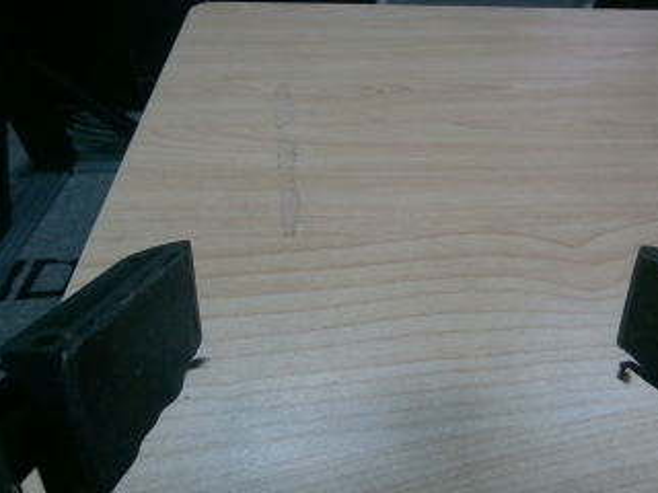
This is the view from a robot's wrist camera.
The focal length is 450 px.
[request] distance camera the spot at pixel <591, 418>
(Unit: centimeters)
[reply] Roughly 12.8 cm
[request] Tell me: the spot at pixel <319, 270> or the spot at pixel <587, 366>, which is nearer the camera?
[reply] The spot at pixel <587, 366>
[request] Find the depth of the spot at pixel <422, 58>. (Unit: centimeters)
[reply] Roughly 34.4 cm
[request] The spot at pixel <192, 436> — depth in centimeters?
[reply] Roughly 12.9 cm
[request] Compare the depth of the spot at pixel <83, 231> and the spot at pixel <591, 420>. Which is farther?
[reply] The spot at pixel <83, 231>
